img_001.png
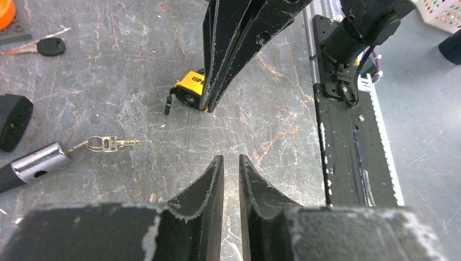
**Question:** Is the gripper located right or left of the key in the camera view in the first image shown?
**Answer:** Right.

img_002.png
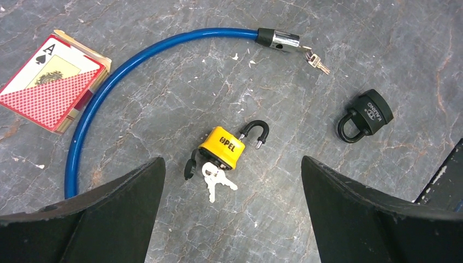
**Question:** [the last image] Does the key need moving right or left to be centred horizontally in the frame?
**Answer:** Left.

